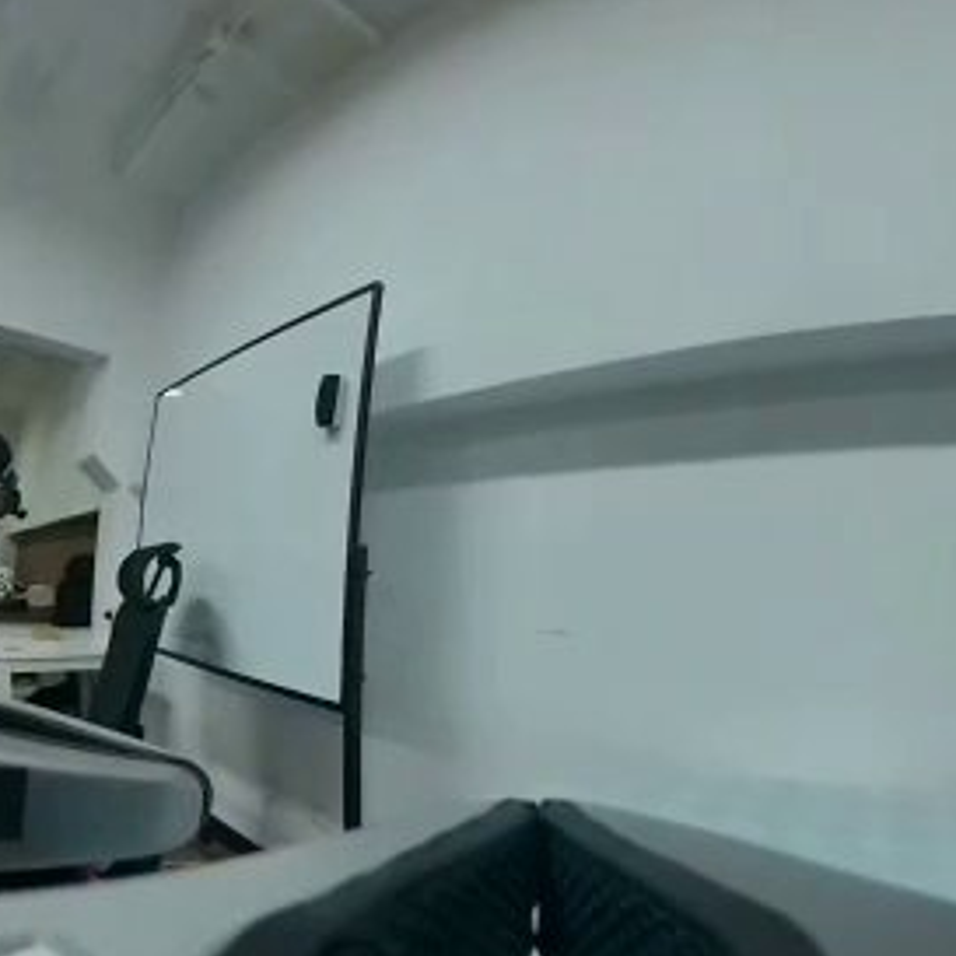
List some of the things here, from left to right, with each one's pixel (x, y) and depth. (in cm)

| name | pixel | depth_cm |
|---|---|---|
| black office chair | [75, 590] | 243.8 |
| black office chair | [148, 579] | 114.5 |
| whiteboard | [257, 453] | 121.0 |

